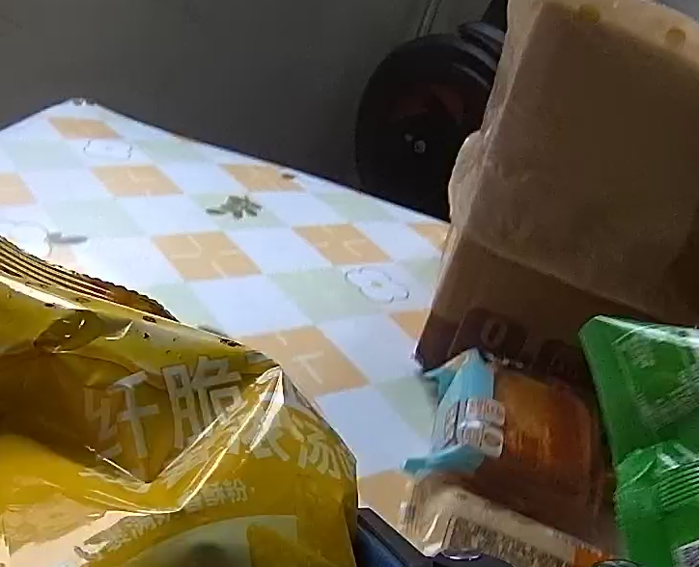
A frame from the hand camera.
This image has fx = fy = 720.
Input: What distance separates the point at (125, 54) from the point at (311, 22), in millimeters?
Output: 369 millimeters
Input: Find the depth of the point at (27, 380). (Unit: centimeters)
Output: 11.3 centimeters
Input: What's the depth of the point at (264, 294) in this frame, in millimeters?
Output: 390 millimeters
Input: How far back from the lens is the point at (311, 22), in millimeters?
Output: 1270 millimeters
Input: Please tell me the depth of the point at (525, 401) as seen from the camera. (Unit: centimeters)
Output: 30.8 centimeters
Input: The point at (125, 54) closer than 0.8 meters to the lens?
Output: no
